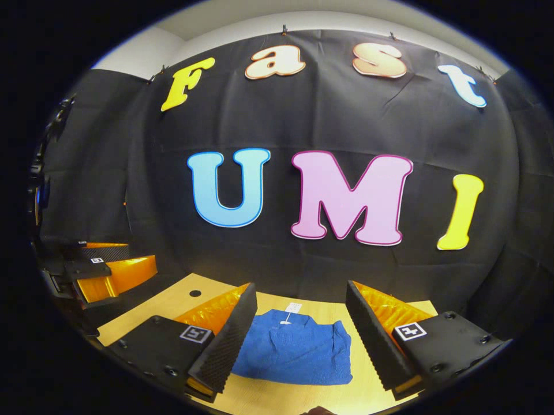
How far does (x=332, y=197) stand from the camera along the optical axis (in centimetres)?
52.2

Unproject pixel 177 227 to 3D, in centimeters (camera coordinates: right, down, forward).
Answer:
(-45.7, 10.1, 75.6)

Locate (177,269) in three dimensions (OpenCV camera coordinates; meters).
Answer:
(-0.546, 0.368, 0.845)

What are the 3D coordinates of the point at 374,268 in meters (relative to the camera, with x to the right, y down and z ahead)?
(0.323, 0.236, 0.531)

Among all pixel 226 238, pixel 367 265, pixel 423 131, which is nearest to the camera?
pixel 423 131

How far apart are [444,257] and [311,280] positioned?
0.510 meters

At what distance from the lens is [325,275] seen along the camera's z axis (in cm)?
59.6

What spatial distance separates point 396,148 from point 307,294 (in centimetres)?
65.9

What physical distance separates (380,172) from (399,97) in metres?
0.305

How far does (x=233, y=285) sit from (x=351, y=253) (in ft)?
1.758

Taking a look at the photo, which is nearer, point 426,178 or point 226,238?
point 426,178

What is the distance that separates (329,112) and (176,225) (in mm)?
783

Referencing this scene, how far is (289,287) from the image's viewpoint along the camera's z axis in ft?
2.157

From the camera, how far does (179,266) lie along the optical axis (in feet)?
2.736

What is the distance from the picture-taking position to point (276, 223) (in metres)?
0.604

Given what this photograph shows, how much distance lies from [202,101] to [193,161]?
29.0cm

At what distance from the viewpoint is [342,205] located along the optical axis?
0.517 m

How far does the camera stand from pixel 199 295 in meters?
0.648

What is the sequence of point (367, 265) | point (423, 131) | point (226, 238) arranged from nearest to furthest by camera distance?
point (423, 131) → point (367, 265) → point (226, 238)

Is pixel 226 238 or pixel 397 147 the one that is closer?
pixel 397 147

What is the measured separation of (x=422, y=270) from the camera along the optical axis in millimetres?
471

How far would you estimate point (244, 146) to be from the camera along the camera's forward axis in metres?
0.579

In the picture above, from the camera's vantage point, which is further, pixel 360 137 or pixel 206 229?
pixel 206 229
